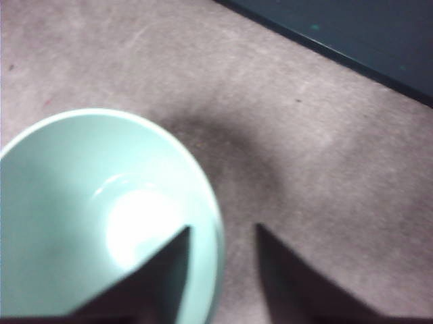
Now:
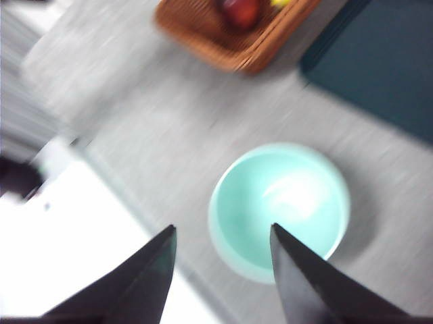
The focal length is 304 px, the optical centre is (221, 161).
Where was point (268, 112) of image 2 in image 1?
[101, 39]
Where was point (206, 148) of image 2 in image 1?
[1, 116]
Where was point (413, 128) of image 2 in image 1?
[340, 51]
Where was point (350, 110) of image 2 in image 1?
[235, 26]
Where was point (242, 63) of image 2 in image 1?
out of view
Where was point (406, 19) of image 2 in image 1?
out of view
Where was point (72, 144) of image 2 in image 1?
out of view
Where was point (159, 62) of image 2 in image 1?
out of view
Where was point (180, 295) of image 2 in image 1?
out of view
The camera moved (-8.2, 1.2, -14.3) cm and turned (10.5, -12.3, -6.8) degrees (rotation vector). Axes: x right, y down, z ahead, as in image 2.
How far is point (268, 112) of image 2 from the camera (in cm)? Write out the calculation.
Match in image 1: (101, 39)
Lens distortion: small
With the camera's turn undone = (101, 39) rotated by (-10.5, 12.3, 6.8) degrees = (186, 96)
Parallax in x = 186 − 268 = -82 px
Pixels from centre = 186 − 221 = -35 px
Depth = (focal length × move right − pixels from centre × move ahead) ÷ parallax = (304 × (-8.2) − (-35) × (-14.3)) ÷ (-82) = (-2492.8 − 500.5) ÷ (-82) = -2993.3 ÷ (-82) = 36.5 cm
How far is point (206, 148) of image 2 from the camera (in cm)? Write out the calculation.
Match in image 1: (1, 116)
Lens distortion: small
With the camera's turn undone = (1, 116) rotated by (-10.5, 12.3, 6.8) degrees = (93, 155)
Parallax in x = 93 − 206 = -113 px
Pixels from centre = 93 − 221 = -128 px
Depth = (focal length × move right − pixels from centre × move ahead) ÷ parallax = (304 × (-8.2) − (-128) × (-14.3)) ÷ (-113) = (-2492.8 − 1830.4) ÷ (-113) = -4323.2 ÷ (-113) = 38.3 cm
